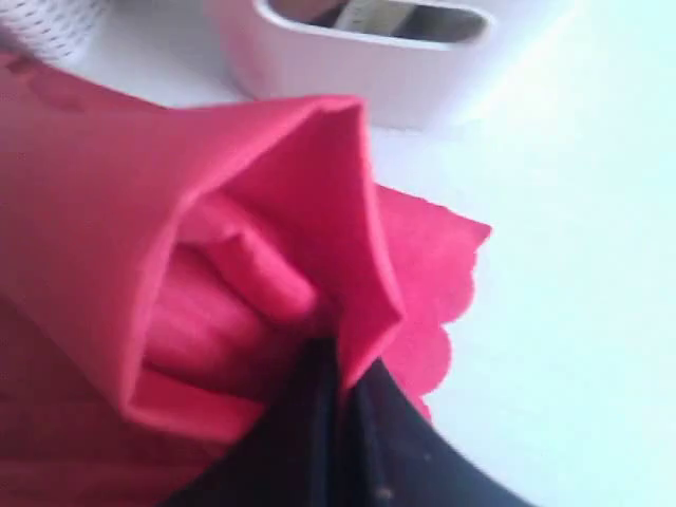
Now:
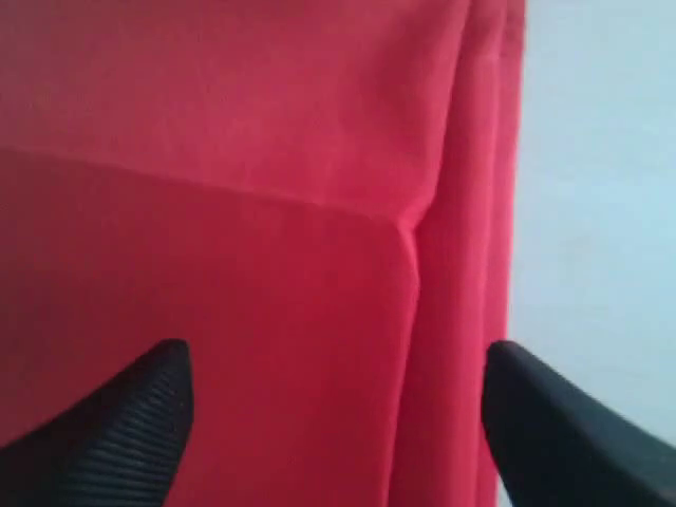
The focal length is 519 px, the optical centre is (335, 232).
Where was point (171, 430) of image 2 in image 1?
on the gripper
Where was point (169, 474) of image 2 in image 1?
on the gripper
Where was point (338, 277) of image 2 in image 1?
out of view
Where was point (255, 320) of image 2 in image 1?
out of view
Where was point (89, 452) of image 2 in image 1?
on the gripper
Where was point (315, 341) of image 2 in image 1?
out of view
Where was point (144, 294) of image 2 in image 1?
out of view
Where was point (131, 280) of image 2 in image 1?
out of view
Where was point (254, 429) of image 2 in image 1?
out of view
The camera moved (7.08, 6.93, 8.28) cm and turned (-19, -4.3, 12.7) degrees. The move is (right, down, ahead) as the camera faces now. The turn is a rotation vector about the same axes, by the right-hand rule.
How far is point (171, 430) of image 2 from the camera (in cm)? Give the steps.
Match in image 1: it moves with the camera, so can't triangulate
Depth ≈ 10.5 cm
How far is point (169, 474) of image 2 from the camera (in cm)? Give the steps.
Match in image 1: it moves with the camera, so can't triangulate
Depth ≈ 10.6 cm
